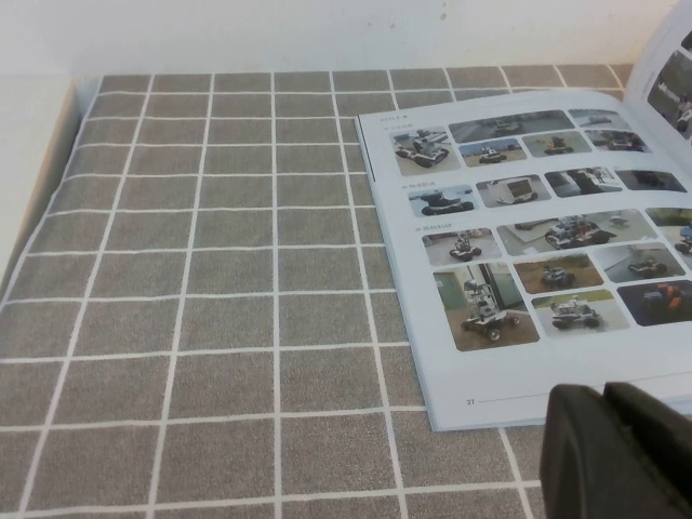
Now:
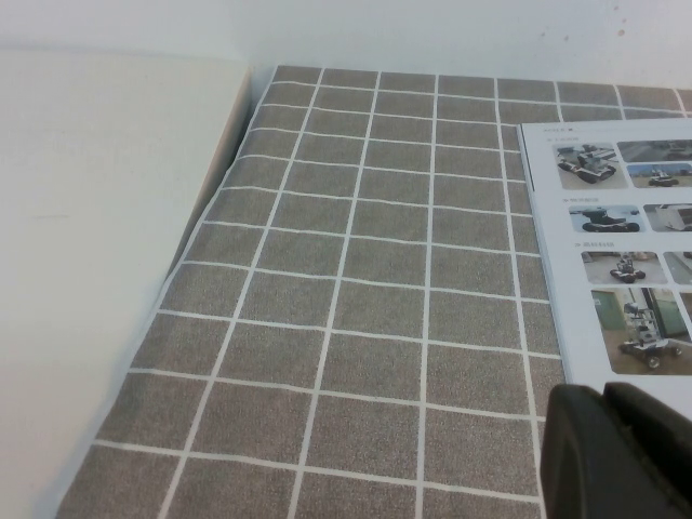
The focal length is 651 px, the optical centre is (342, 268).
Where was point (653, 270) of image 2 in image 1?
[488, 246]
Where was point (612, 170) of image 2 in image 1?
[445, 152]
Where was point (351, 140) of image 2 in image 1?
[188, 148]
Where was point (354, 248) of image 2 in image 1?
[197, 261]
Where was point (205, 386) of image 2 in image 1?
[39, 437]
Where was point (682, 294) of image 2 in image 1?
[516, 265]
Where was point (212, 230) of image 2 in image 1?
[37, 263]
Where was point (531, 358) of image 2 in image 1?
[381, 349]
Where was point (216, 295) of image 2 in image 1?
[46, 334]
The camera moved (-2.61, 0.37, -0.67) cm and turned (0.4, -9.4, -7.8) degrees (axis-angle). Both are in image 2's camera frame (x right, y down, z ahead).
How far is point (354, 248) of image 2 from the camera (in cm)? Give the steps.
Same point in image 1: (197, 261)
Lens distortion: small
Without the rotation = (197, 261) rotated by (-0.4, 9.4, 7.8) degrees = (308, 254)
Shift in x = 308 - 354 = -46 px
Pixels from centre = 308 - 342 = -34 px
Depth = (focal length · move right - pixels from centre · move ahead) / shift = (651 · (-2.61) - (-34) · (-0.67)) / (-46) = (-1699.11 - 22.78) / (-46) = -1721.89 / (-46) = 37.4 cm
